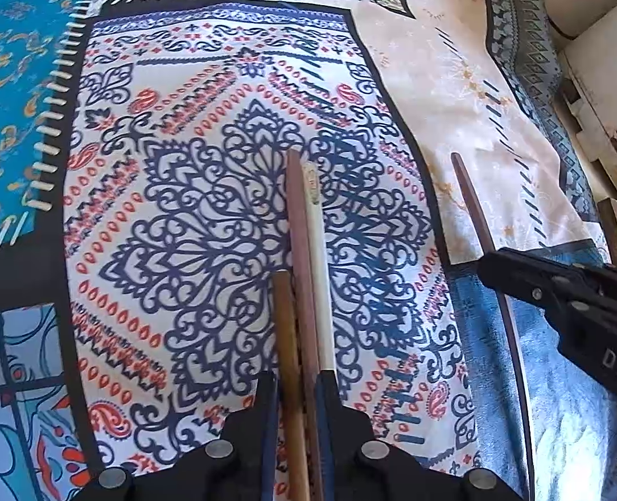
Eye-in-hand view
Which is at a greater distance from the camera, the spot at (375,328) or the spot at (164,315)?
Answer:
the spot at (375,328)
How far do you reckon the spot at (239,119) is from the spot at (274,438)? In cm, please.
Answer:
13.5 centimeters
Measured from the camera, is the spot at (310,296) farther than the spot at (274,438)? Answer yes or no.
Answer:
yes
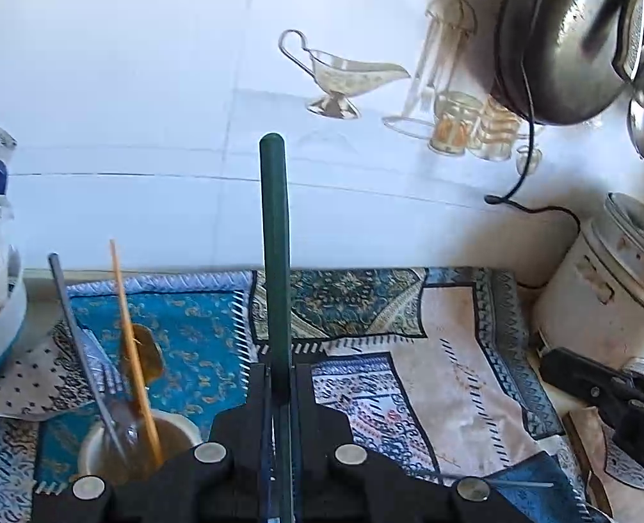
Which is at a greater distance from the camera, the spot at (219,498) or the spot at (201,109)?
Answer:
the spot at (201,109)
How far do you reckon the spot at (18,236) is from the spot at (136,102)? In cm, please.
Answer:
20.9 centimeters
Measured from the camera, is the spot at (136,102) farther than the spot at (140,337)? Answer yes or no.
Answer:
yes
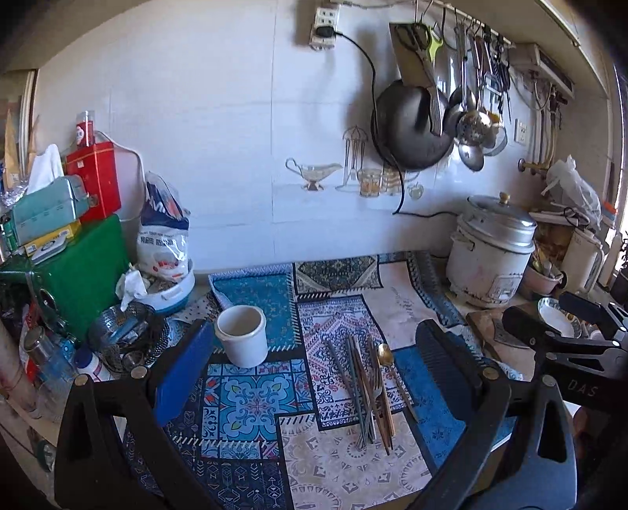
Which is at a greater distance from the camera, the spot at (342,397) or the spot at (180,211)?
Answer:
the spot at (180,211)
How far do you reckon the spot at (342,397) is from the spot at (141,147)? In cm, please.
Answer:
69.4 centimeters
